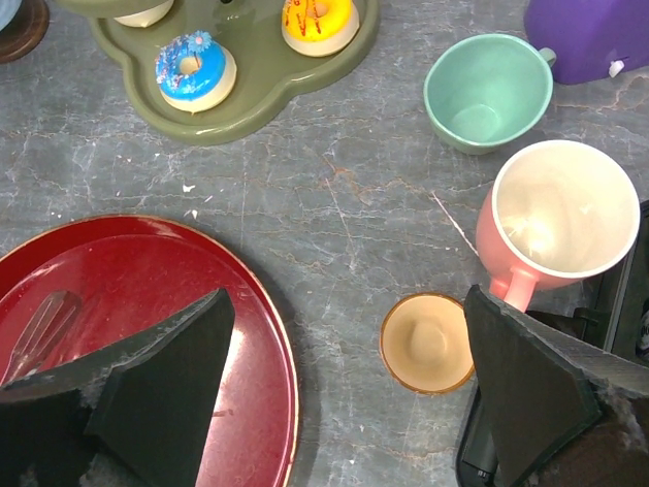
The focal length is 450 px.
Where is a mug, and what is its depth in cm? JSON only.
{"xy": [490, 76], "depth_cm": 35.7}
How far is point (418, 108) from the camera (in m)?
0.388
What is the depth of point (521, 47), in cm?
32.9
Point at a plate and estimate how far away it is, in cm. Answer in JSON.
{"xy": [137, 263], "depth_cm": 36.9}
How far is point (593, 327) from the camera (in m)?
0.286
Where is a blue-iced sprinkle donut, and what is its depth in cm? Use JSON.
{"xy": [183, 87], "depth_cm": 37.4}
